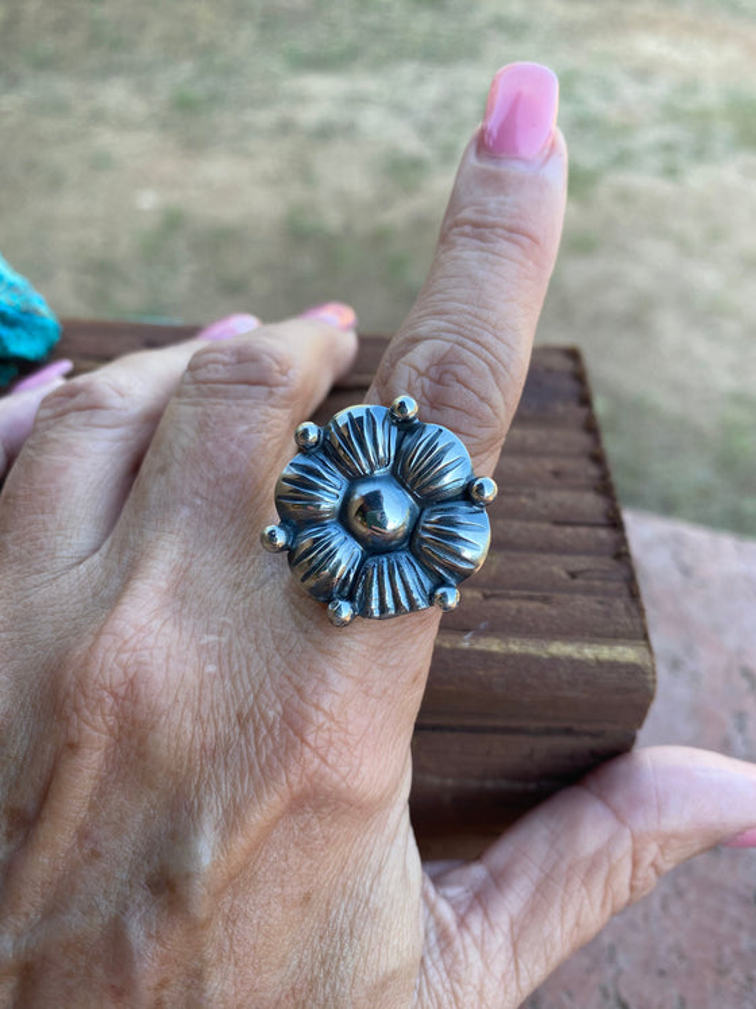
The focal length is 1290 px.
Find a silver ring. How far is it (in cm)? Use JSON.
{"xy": [380, 512], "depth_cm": 19.6}
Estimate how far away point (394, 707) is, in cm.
21.0
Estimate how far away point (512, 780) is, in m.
0.251
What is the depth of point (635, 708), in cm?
23.6
